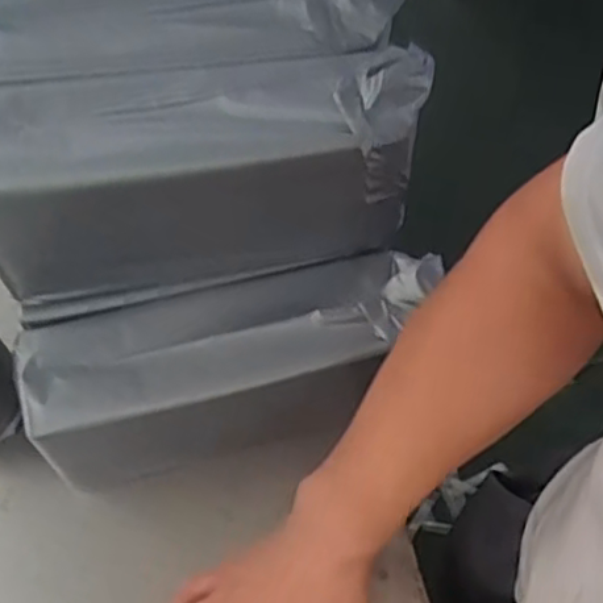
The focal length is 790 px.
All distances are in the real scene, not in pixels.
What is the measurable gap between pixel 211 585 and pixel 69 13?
421 millimetres

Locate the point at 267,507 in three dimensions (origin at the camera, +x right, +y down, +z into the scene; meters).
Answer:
(-0.028, 0.174, 0.667)

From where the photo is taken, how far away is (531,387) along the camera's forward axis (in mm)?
469

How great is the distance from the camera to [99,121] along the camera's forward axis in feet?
1.726

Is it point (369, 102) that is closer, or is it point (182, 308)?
point (369, 102)

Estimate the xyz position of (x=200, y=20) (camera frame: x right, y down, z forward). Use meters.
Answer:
(-0.072, -0.200, 0.566)

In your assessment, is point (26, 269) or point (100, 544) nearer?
point (26, 269)

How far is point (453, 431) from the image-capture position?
0.487 meters

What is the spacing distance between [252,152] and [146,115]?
0.247 ft

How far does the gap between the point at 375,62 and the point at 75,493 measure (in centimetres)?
42.5

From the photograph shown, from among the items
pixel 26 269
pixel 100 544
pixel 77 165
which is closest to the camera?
pixel 77 165

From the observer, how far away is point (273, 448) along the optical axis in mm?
692

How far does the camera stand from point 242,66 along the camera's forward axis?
0.547 meters

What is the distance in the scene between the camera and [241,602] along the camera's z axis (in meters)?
0.510

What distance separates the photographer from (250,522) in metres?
0.660

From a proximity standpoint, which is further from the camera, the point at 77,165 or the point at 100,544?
the point at 100,544

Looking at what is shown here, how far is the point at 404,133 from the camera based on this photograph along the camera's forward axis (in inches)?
20.94

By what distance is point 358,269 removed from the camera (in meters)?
0.637

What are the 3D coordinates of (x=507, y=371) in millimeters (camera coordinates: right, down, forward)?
(123, 42, 468)

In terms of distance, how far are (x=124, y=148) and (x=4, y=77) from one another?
0.108 meters

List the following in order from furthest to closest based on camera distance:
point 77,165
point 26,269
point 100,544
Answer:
point 100,544
point 26,269
point 77,165

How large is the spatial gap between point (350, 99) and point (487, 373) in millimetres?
202

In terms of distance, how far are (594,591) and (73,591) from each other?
437mm
